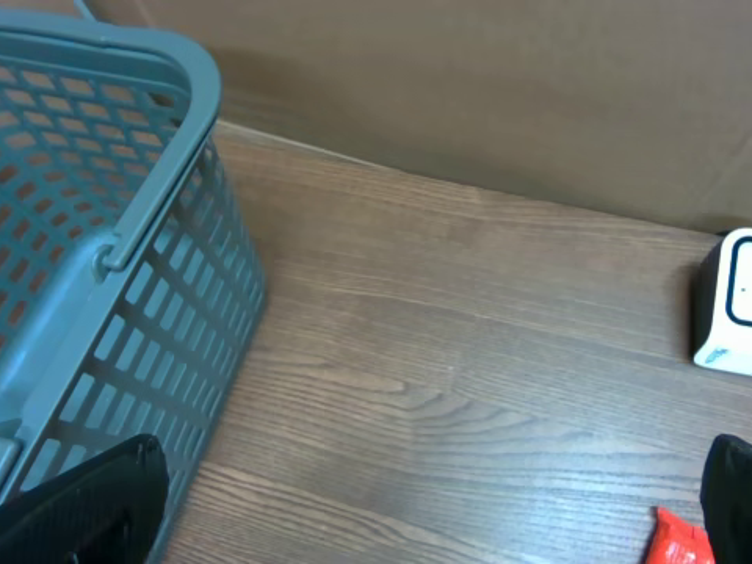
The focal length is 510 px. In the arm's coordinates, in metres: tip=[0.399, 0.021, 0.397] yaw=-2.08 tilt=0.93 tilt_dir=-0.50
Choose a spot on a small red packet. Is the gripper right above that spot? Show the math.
Small red packet: at (672, 533)
Spot straight below the gripper: (427, 528)
Error right in the picture ~ 0.214 m
Error up in the picture ~ -0.004 m
Picture right, in the arm's axes = (cos(yaw), sin(yaw)) = (cos(-2.08), sin(-2.08)) = (-0.487, -0.873)
Picture up, in the arm's axes = (-sin(yaw), cos(yaw)) = (0.873, -0.487)
Move = error right * picture right + error up * picture up = 0.214 * (-0.487, -0.873) + (-0.004) * (0.873, -0.487) = (-0.108, -0.185) m
New position = tip + move = (0.399, 0.021) + (-0.108, -0.185) = (0.291, -0.164) m
Distance to move = sqrt((-0.108)**2 + (-0.185)**2) = 0.214 m
Lined up (within 0.02 m)? 0.214 >= 0.02, so no
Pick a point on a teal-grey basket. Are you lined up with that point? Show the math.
Teal-grey basket: at (96, 274)
Spot straight below the gripper: (427, 528)
Error right in the picture ~ -0.182 m
Error up in the picture ~ 0.116 m
Picture right, in the arm's axes = (cos(yaw), sin(yaw)) = (cos(-2.08), sin(-2.08)) = (-0.487, -0.873)
Picture up, in the arm's axes = (-sin(yaw), cos(yaw)) = (0.873, -0.487)
Move = error right * picture right + error up * picture up = -0.182 * (-0.487, -0.873) + 0.116 * (0.873, -0.487) = (0.190, 0.102) m
New position = tip + move = (0.399, 0.021) + (0.190, 0.102) = (0.589, 0.123) m
Distance to move = sqrt(0.190**2 + 0.102**2) = 0.216 m
Lined up (within 0.02 m)? 0.216 >= 0.02, so no
